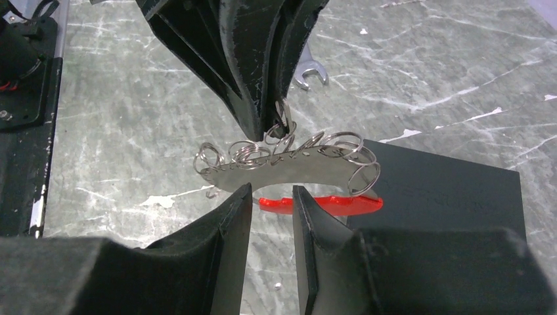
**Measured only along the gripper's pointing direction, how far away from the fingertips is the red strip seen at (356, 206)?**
~0.6 inches

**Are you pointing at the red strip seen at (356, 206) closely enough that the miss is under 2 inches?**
no

